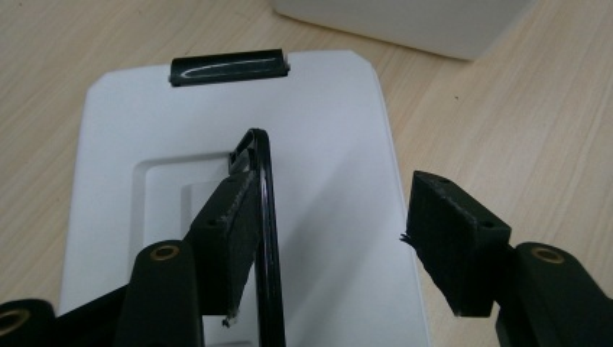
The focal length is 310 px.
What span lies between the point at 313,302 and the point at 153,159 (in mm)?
113

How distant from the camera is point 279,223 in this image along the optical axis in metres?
0.162

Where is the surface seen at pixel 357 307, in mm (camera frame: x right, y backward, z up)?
(25, -152, -65)

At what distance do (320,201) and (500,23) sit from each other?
14.4 centimetres

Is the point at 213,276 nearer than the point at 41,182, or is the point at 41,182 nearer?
the point at 213,276

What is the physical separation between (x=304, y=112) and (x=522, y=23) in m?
0.184

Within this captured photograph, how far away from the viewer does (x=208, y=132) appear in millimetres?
175

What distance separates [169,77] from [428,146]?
0.164m

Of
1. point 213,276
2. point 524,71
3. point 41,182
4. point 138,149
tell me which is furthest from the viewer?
point 524,71

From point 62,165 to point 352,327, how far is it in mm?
199

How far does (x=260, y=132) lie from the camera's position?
111mm

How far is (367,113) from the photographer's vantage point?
178 millimetres

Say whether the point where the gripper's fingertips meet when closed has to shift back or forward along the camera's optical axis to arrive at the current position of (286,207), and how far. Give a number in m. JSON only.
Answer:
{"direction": "forward", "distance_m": 0.051}

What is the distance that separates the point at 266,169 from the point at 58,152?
176 mm

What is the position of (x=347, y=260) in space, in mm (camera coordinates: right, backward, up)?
(21, -157, -44)

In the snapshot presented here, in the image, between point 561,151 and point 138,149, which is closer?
point 138,149

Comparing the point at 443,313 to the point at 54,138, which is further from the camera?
the point at 54,138

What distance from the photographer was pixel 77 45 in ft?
0.732

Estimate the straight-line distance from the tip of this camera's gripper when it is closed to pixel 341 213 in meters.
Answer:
0.053

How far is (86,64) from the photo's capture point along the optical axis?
8.61 inches

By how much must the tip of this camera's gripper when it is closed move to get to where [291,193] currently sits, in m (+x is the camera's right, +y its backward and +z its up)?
(-0.018, -0.053, -0.003)

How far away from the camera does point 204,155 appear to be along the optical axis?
0.564ft

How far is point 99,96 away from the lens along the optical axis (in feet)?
0.595

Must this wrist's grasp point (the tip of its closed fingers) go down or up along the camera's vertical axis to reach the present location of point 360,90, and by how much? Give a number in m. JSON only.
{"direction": "up", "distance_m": 0.056}

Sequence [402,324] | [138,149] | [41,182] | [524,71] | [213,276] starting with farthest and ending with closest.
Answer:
[524,71], [41,182], [138,149], [402,324], [213,276]

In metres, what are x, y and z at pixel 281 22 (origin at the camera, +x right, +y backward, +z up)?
(-0.019, -0.228, 0.111)

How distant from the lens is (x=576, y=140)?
0.665ft
